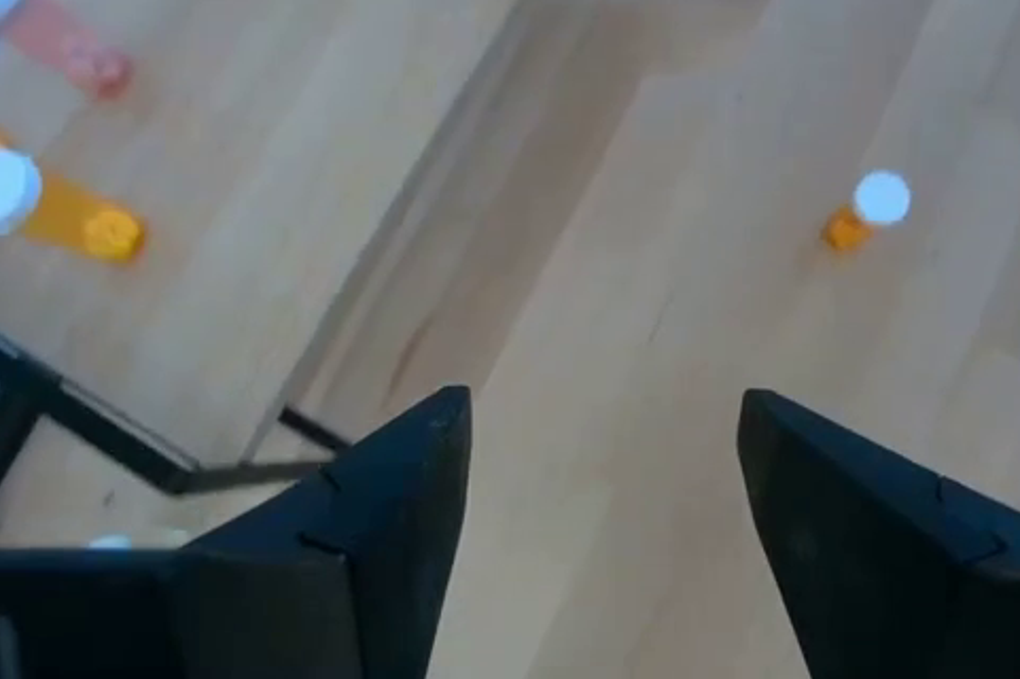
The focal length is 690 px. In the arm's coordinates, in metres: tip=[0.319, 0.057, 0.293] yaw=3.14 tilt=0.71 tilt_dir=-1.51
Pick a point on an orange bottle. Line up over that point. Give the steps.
Orange bottle: pixel (13, 198)
Where the gripper would land: (593, 527)
Offset right in the picture ≈ -0.185 m
Offset up in the picture ≈ 0.091 m
Picture right, in the arm's axes = (cos(yaw), sin(yaw)) = (cos(3.14), sin(3.14)) = (-1.000, 0.002)
Picture up, in the arm's axes = (-sin(yaw), cos(yaw)) = (-0.002, -1.000)
Move = offset right × picture right + offset up × picture up = -0.185 × (-1.000, 0.002) + 0.091 × (-0.002, -1.000) = (0.185, -0.091) m
Target = tip + move = (0.319, 0.057) + (0.185, -0.091) = (0.504, -0.034) m
Length of the move = √(0.185² + (-0.091)²) = 0.206 m
Lined up to begin with (within 0.02 m)? 0.206 ≥ 0.02, so no
